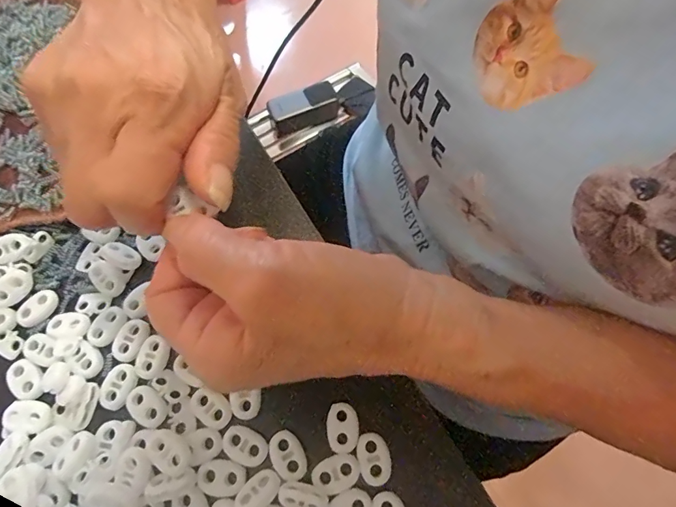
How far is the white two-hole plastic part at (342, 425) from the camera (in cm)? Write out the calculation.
Opposite edges: (342, 402), (342, 453)
Actual size ~ 2.5 cm
Size in the image = 453 - 402 = 51 px
Focal length ~ 420 px
Depth = focal length * actual size / size in the image = 420 * 2.5 / 51 = 20.6 cm
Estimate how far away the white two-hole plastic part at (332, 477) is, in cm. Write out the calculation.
Opposite edges: (311, 474), (359, 474)
Actual size ~ 2.2 cm
Size in the image = 359 - 311 = 48 px
Depth = focal length * actual size / size in the image = 420 * 2.2 / 48 = 19.3 cm
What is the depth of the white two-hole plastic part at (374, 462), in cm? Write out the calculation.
Opposite edges: (367, 432), (380, 486)
Actual size ~ 2.6 cm
Size in the image = sqrt((380 - 367)**2 + (486 - 432)**2) = 56 px
Depth = focal length * actual size / size in the image = 420 * 2.6 / 56 = 19.5 cm
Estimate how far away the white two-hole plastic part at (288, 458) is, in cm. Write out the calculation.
Opposite edges: (279, 431), (295, 481)
Actual size ~ 2.5 cm
Size in the image = sqrt((295 - 279)**2 + (481 - 431)**2) = 52 px
Depth = focal length * actual size / size in the image = 420 * 2.5 / 52 = 20.2 cm
